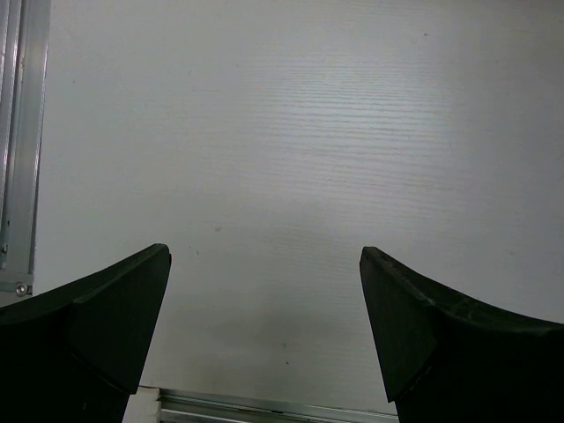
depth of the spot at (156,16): 28 centimetres.
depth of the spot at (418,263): 26 centimetres.
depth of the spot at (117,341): 11 centimetres.
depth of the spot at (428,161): 26 centimetres.
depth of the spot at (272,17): 27 centimetres.
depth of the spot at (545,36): 25 centimetres.
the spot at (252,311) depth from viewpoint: 27 centimetres.
